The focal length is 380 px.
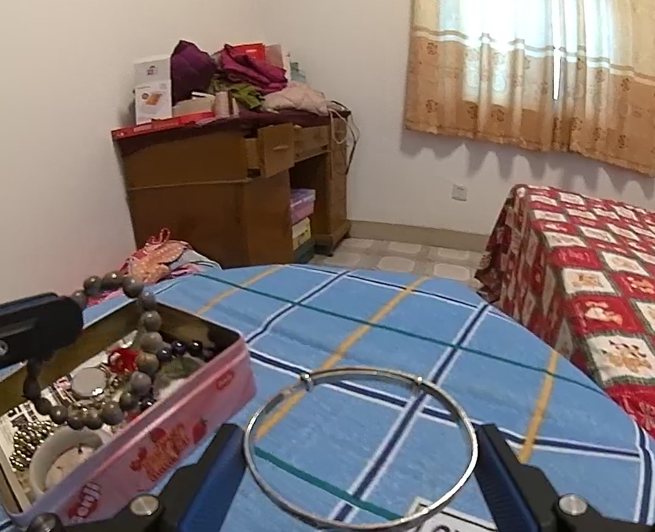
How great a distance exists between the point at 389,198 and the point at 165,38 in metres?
1.54

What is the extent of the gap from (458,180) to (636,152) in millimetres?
1095

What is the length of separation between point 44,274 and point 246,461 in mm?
1305

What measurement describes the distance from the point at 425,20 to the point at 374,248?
1.39m

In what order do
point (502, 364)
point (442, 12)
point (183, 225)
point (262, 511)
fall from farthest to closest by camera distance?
point (442, 12) > point (183, 225) > point (502, 364) > point (262, 511)

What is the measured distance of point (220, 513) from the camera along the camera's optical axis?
0.266 feet

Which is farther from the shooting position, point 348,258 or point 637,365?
point 348,258

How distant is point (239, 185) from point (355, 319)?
964 millimetres

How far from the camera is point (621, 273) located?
45.7cm

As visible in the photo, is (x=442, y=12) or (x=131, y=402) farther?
(x=442, y=12)

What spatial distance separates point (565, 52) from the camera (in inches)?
58.91

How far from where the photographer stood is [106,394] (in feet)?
0.81

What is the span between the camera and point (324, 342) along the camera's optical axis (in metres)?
0.31

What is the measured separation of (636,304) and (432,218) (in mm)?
1888

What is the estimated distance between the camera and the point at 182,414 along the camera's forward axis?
0.20 meters

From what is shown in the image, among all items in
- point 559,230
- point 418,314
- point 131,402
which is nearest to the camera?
point 131,402

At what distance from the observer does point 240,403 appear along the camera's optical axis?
0.25 metres

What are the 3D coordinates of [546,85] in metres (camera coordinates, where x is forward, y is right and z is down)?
(1.611, 1.108, -1.011)

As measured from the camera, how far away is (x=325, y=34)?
6.402ft

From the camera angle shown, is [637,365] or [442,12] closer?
[637,365]

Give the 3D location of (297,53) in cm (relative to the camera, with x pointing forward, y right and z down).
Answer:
(203.8, -19.8, -129.8)

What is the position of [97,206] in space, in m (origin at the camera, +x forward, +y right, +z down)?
(1.225, -0.856, -0.254)

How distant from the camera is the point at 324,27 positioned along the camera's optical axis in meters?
1.94
